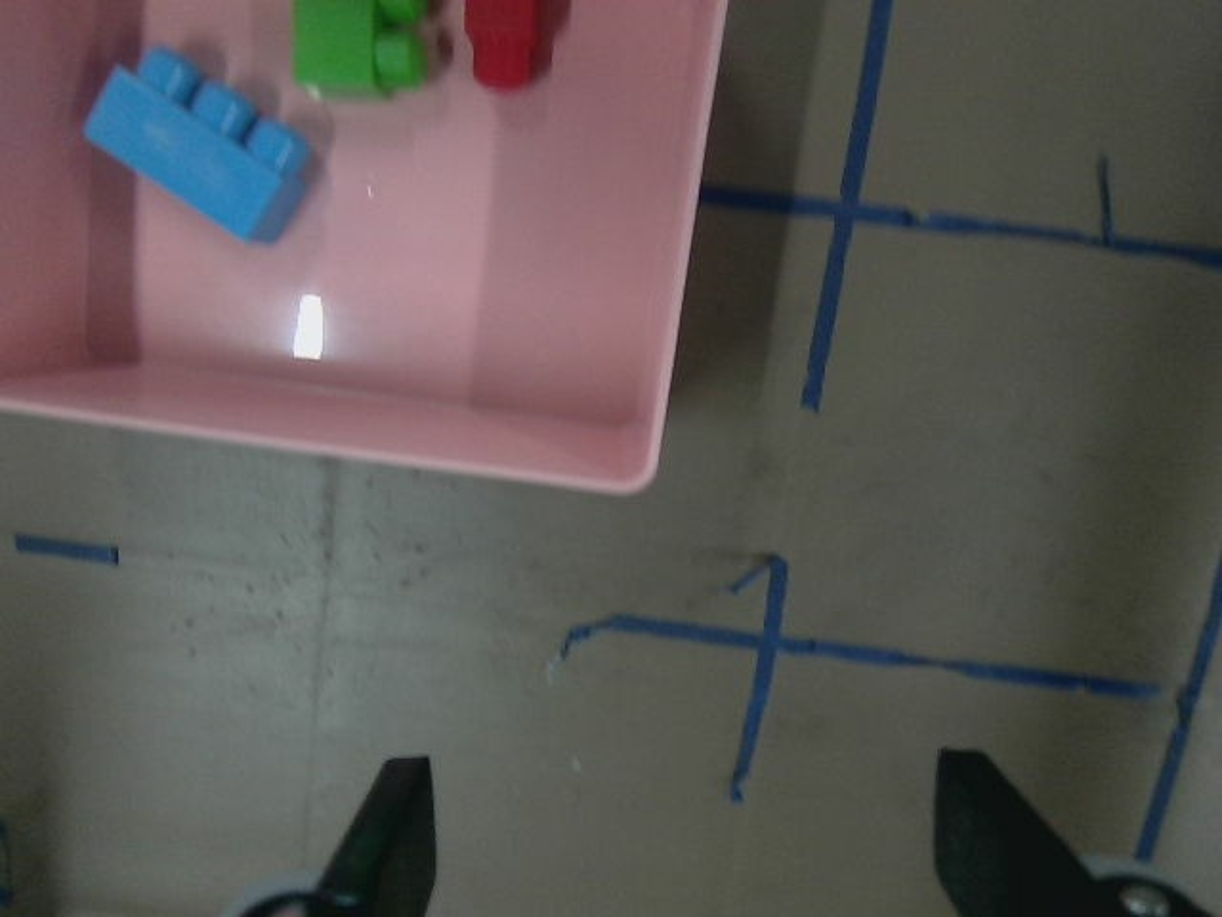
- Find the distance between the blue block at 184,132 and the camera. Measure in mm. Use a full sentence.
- The distance between the lens and the blue block at 184,132 is 422 mm.
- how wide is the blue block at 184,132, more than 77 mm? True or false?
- False.
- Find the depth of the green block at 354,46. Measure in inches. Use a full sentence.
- Measured from the camera, the green block at 354,46 is 16.1 in away.
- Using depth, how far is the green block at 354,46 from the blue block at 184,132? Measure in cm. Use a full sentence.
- A string stretched from the green block at 354,46 to the blue block at 184,132 would measure 9.3 cm.
